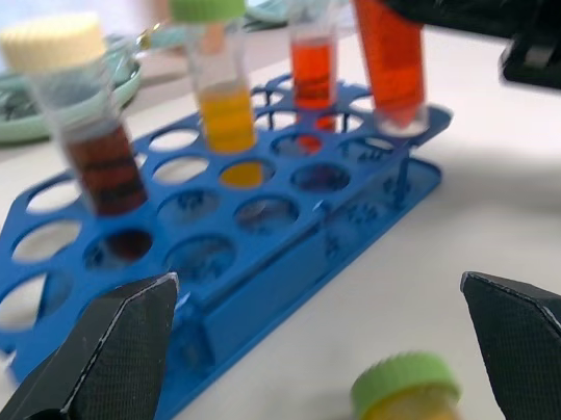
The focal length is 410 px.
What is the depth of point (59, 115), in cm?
15.0
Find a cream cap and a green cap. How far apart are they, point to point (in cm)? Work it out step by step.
Cream cap: at (58, 42), depth: about 13.3 cm
Green cap: at (401, 373), depth: about 12.8 cm
Difference across the image: about 15.4 cm
Depth difference = 13.3 - 12.8 = 0.5 cm
Distance = sqrt(difference across the image^2 + depth difference^2) = sqrt(15.4^2 + 0.5^2) = 15.4 cm
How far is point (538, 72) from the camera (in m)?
0.17
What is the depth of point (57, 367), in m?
0.06
